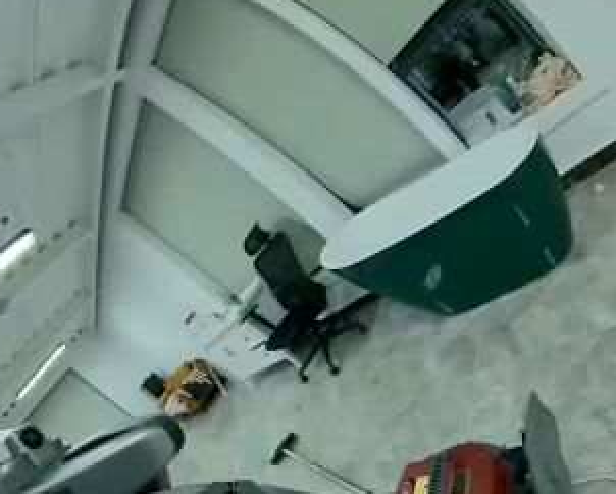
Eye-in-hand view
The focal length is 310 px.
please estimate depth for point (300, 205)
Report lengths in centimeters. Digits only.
237.9
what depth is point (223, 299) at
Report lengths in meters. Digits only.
3.318
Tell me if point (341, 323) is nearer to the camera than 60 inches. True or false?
False.
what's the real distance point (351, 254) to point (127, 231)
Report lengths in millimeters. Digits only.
2766
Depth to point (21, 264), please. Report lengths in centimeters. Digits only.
238.0
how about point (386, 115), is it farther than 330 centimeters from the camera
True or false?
False.
